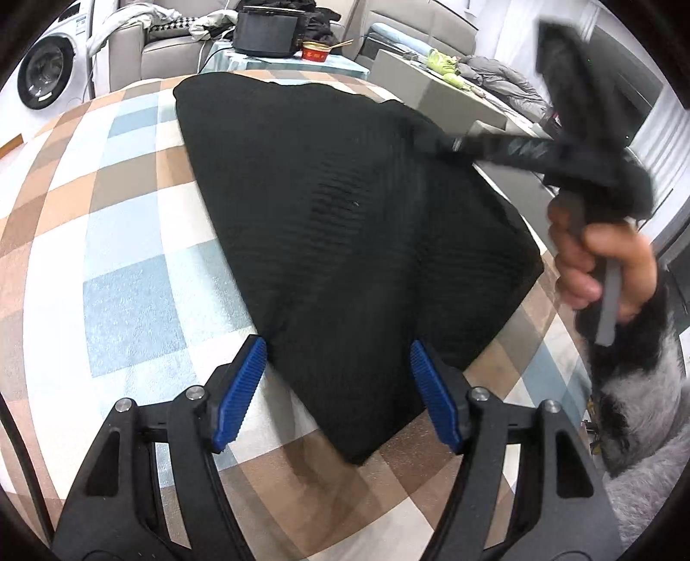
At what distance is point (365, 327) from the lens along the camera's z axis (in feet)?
0.468

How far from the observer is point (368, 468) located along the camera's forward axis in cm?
11.9

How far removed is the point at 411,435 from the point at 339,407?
5.3 cm

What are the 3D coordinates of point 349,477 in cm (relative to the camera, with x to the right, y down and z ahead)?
(0.7, 11.0, 11.4)

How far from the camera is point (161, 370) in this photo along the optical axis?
11.7 cm

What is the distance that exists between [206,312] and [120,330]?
0.194 ft

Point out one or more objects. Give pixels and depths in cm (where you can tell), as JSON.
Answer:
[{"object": "black pot", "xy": [265, 37]}, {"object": "washing machine", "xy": [40, 77]}, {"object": "black knit garment", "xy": [345, 224]}, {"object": "red bowl", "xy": [316, 51], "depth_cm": 86.5}, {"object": "checked cloth", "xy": [129, 268], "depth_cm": 14.0}]

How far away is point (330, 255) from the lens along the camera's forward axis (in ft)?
0.515

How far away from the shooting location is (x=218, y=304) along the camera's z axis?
5.87 inches

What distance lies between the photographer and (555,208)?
11.6cm

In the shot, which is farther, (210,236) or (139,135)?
(139,135)

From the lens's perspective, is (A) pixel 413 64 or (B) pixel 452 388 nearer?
(B) pixel 452 388

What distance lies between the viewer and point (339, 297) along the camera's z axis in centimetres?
14.8

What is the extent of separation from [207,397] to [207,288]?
0.311 ft

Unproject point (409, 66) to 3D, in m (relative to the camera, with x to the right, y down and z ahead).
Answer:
(0.254, -0.718, 0.686)

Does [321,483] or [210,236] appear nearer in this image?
[321,483]

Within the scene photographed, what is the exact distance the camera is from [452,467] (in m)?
0.128

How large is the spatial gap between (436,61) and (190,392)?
121.2 centimetres
